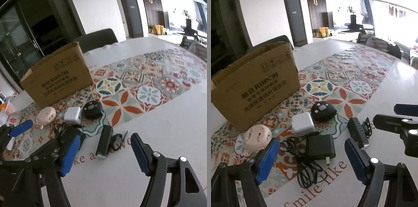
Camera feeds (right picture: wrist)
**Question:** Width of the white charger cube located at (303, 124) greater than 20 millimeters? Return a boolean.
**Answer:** True

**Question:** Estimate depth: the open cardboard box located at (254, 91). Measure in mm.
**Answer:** The depth is 216 millimeters.

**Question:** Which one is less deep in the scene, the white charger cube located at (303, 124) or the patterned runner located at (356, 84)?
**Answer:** That would be the white charger cube.

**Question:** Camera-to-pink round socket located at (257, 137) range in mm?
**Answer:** Roughly 198 millimeters from the viewpoint.

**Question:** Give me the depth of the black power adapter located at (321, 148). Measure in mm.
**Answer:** Close to 177 millimeters.

